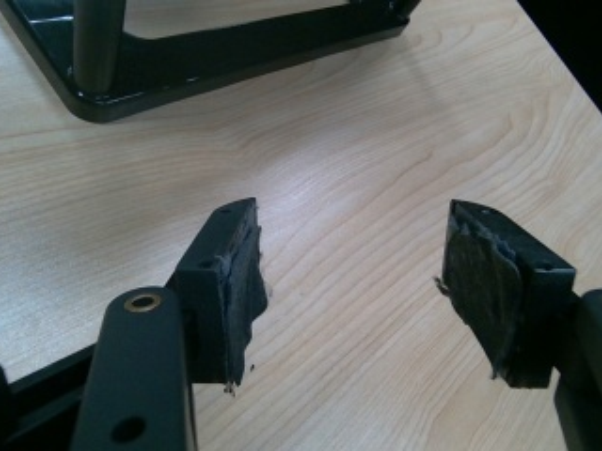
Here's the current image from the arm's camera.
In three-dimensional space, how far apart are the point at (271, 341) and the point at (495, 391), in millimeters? It comes to 138 mm.
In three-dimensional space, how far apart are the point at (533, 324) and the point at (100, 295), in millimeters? It comes to 144 mm.
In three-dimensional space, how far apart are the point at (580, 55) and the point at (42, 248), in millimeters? It comes to 600 mm.
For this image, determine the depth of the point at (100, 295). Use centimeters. I'd say 15.6 cm.
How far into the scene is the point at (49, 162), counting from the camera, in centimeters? I'd estimate 16.7 cm.
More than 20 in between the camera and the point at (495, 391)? No.
